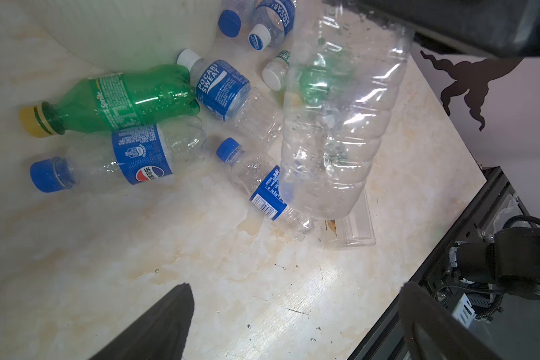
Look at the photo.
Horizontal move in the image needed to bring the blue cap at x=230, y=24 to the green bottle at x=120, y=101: left.
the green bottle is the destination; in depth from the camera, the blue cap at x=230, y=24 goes closer
